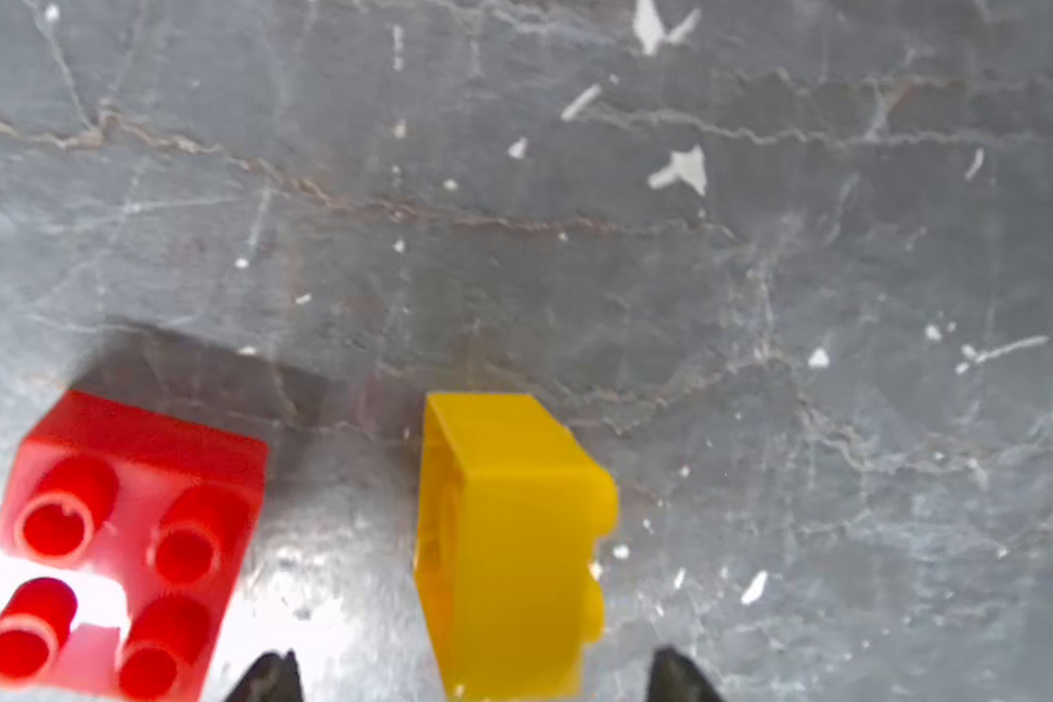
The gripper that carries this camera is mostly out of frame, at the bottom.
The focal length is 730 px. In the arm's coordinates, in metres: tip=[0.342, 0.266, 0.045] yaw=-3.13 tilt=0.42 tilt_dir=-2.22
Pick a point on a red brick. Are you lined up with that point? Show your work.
Red brick: pixel (118, 547)
Spot straight below the gripper: (486, 684)
Offset right in the image ≈ -0.046 m
Offset up in the image ≈ 0.016 m
Image right, in the arm's axes = (cos(yaw), sin(yaw)) = (cos(-3.13), sin(-3.13)) = (-1.000, -0.012)
Image up, in the arm's axes = (-sin(yaw), cos(yaw)) = (0.012, -1.000)
Move = offset right × image right + offset up × image up = -0.046 × (-1.000, -0.012) + 0.016 × (0.012, -1.000) = (0.046, -0.015) m
New position = tip + move = (0.342, 0.266) + (0.046, -0.015) = (0.388, 0.251) m
Distance to move = √(0.046² + (-0.015)²) = 0.048 m
Lined up (within 0.02 m)? 0.048 ≥ 0.02, so no
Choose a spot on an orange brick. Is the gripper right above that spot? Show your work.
Orange brick: pixel (512, 552)
Spot straight below the gripper: (486, 684)
Offset right in the image ≈ 0.004 m
Offset up in the image ≈ 0.016 m
Image right, in the arm's axes = (cos(yaw), sin(yaw)) = (cos(-3.13), sin(-3.13)) = (-1.000, -0.012)
Image up, in the arm's axes = (-sin(yaw), cos(yaw)) = (0.012, -1.000)
Move = offset right × image right + offset up × image up = 0.004 × (-1.000, -0.012) + 0.016 × (0.012, -1.000) = (-0.004, -0.016) m
New position = tip + move = (0.342, 0.266) + (-0.004, -0.016) = (0.338, 0.250) m
Distance to move = √((-0.004)² + (-0.016)²) = 0.016 m
Lined up (within 0.02 m)? 0.016 < 0.02, so yes
